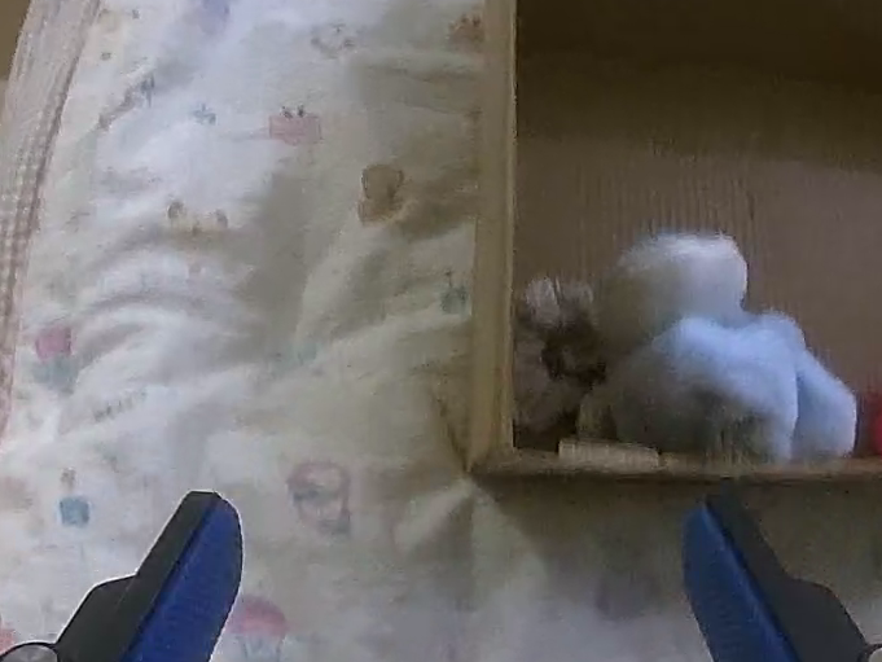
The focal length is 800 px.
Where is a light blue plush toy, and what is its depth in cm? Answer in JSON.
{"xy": [705, 378], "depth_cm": 20.2}
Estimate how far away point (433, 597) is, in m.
0.229
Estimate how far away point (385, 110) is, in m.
0.350
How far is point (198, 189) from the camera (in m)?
0.309
